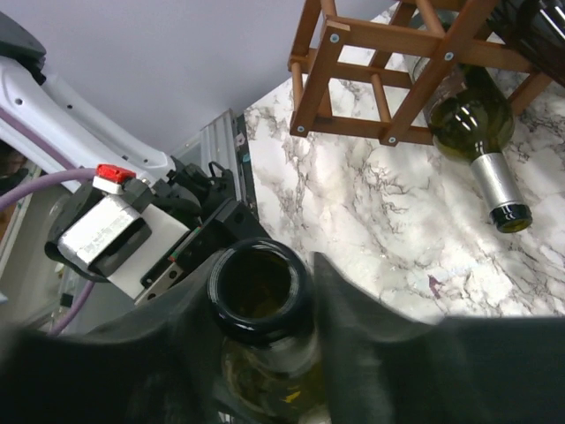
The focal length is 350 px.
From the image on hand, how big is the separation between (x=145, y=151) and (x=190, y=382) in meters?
0.447

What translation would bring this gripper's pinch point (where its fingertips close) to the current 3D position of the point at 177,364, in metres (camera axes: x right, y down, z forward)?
(-0.017, 0.013, -0.075)

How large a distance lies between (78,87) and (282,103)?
41.5cm

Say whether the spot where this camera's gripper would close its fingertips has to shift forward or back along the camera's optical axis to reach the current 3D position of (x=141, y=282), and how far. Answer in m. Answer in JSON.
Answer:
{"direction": "forward", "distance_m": 0.077}

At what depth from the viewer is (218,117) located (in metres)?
0.810

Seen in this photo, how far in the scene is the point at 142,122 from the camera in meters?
0.781

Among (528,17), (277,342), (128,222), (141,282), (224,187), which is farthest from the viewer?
(224,187)

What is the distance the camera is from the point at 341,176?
0.519 m

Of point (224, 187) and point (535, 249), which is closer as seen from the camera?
point (535, 249)

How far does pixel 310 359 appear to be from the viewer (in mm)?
137

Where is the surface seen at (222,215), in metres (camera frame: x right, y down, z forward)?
(-0.044, 0.000, 0.243)

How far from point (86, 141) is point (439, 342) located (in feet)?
1.258

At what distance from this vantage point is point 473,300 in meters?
0.344

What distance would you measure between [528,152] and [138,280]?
0.413 metres

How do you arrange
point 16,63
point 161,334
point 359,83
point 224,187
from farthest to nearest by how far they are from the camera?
point 224,187, point 359,83, point 16,63, point 161,334

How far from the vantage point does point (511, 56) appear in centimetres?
31.2

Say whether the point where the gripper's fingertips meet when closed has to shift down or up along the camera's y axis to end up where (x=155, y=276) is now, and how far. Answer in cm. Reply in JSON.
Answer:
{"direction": "down", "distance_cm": 2.3}

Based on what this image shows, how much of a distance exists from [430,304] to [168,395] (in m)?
0.352

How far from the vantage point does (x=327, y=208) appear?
505 mm

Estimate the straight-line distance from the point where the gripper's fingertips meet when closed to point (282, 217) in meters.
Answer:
0.400

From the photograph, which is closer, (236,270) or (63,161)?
(236,270)

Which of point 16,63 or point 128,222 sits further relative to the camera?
point 16,63

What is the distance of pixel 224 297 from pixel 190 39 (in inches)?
26.55

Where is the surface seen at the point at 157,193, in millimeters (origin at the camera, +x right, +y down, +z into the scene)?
(-133, -21, 359)

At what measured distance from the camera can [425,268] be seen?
38.6cm

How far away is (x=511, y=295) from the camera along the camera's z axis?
32.8cm

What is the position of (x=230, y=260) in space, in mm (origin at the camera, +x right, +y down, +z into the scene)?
(-20, 17, 128)
